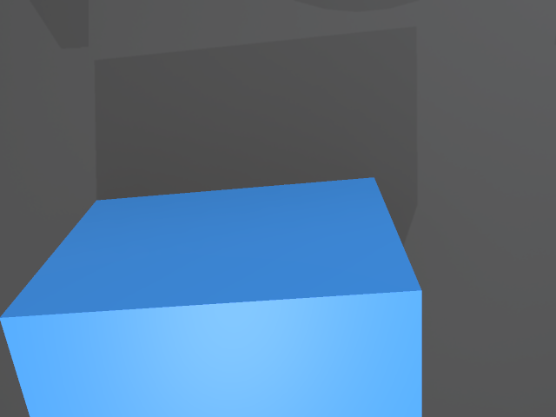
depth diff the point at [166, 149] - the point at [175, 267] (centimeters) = 3.7
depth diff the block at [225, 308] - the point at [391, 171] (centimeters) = -5.3
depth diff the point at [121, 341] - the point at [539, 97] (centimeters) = -4.2
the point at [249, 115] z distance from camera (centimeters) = 15.3
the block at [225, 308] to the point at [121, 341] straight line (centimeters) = 2.1
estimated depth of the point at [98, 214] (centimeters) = 15.2
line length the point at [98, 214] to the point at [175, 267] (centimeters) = 4.3
